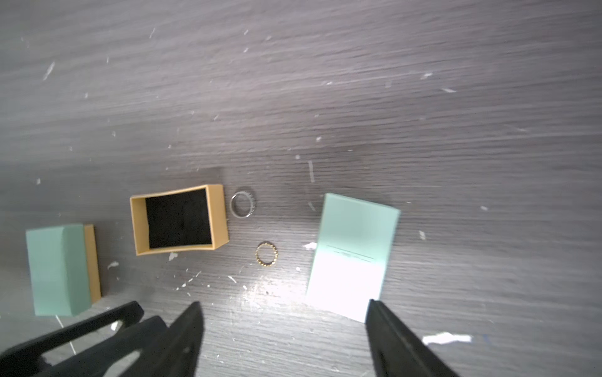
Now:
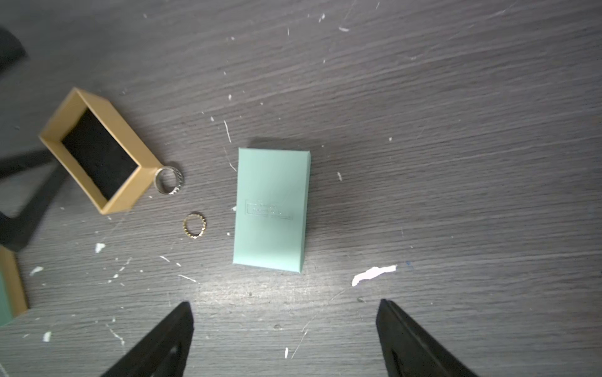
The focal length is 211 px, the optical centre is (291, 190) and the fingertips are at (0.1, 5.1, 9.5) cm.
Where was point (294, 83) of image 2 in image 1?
[387, 136]
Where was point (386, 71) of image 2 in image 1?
[490, 139]
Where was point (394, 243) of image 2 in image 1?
[473, 314]
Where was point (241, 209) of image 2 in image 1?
[320, 253]
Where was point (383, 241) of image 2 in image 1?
[461, 309]
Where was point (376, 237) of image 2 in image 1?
[453, 304]
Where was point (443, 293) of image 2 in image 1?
[520, 375]
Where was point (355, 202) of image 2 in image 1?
[435, 264]
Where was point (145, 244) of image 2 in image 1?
[215, 262]
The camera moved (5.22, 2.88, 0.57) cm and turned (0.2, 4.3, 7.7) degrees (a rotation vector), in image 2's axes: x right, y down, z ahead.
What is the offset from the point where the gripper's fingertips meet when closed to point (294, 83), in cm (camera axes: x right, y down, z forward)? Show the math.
Same point in image 1: (387, 136)
Lens distortion: small
Without the rotation = (387, 136) rotated by (-0.2, -4.3, -7.7) degrees = (361, 127)
Parallax in x = 361 - 294 = 67 px
Pixels from centre = 361 - 291 = 70 px
Depth = (focal length * move right - pixels from centre * move ahead) / parallax = (211 * 5.22 - 70 * 0.57) / 67 = (1101.42 - 39.9) / 67 = 1061.52 / 67 = 15.8 cm
Right of the camera ≈ 0.2 cm
Down from the camera ≈ -7.4 cm
Offset = (right, down, depth) - fingertips = (0.2, -7.4, 15.8) - (0.1, 5.1, 9.5) = (0.1, -12.5, 6.3) cm
Would closing now pinch that exact spot? no
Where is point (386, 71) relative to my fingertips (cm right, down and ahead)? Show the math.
Same point in image 1: (490, 139)
Lens distortion: small
Without the rotation = (490, 139) rotated by (-0.2, -4.3, -7.7) degrees = (454, 119)
Parallax in x = 454 - 386 = 68 px
Pixels from centre = 454 - 291 = 163 px
Depth = (focal length * move right - pixels from centre * move ahead) / parallax = (211 * 5.22 - 163 * 0.57) / 68 = (1101.42 - 92.91) / 68 = 1008.51 / 68 = 14.8 cm
Right of the camera ≈ 6.7 cm
Down from the camera ≈ -7.7 cm
Offset = (right, down, depth) - fingertips = (6.7, -7.7, 14.8) - (0.1, 5.1, 9.5) = (6.6, -12.8, 5.3) cm
Would closing now pinch that exact spot? no
